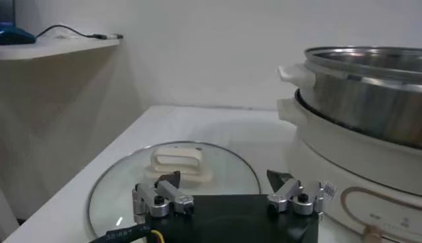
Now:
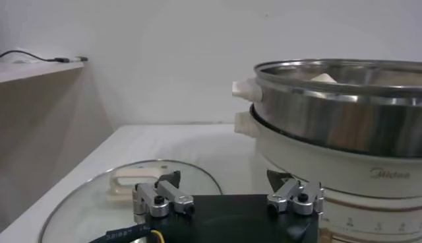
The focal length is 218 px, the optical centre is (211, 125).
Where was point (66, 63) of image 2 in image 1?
[103, 39]
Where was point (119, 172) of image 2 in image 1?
[158, 150]
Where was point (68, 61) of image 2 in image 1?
[106, 37]
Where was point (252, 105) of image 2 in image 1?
[298, 92]
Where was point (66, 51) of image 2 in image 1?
[104, 29]
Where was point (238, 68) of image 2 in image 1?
[275, 52]
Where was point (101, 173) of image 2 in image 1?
[137, 150]
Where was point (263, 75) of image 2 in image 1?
[315, 59]
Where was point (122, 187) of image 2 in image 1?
[161, 166]
